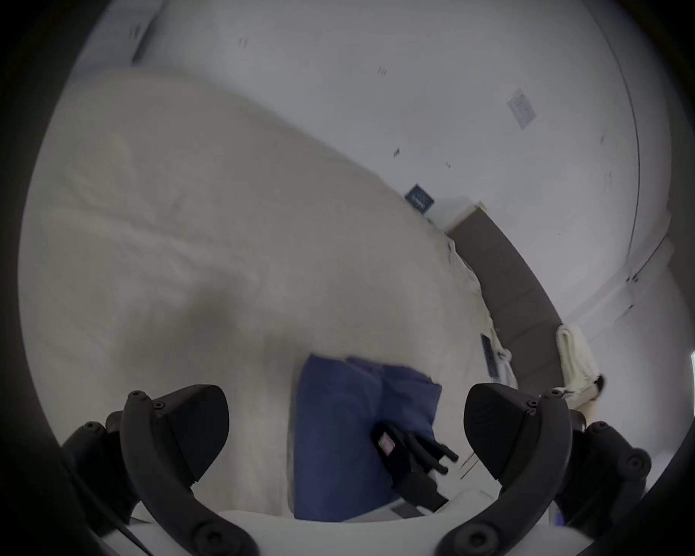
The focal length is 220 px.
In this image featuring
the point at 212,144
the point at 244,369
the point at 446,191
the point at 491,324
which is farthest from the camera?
the point at 446,191

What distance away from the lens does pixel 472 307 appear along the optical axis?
747 millimetres

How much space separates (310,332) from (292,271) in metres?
0.09

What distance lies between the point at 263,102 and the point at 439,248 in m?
1.07

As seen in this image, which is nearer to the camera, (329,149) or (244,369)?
(244,369)

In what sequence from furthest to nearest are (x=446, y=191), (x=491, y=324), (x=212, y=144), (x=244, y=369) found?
1. (x=446, y=191)
2. (x=491, y=324)
3. (x=212, y=144)
4. (x=244, y=369)

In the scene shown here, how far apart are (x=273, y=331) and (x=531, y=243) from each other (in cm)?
210.2

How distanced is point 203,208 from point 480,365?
0.77m

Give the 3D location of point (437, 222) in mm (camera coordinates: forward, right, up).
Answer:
(1312, 587, 366)

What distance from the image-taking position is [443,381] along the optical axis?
0.39 m

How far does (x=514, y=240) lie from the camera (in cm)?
141.5

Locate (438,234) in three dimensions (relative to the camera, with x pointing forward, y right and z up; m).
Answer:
(1.096, 0.496, 0.240)

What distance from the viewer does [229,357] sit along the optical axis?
174mm

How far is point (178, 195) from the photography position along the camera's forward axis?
0.722ft

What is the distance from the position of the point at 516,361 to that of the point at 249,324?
0.90 metres

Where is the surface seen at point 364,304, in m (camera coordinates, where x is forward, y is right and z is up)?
(0.353, 0.028, -0.043)

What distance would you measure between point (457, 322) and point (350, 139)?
93.9cm

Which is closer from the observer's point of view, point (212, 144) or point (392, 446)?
point (392, 446)

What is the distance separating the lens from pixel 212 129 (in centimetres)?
35.2

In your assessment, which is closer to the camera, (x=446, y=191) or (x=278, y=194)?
(x=278, y=194)

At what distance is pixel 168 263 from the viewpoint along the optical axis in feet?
0.57

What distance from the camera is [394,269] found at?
494mm

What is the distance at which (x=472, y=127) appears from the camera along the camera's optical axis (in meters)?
0.85
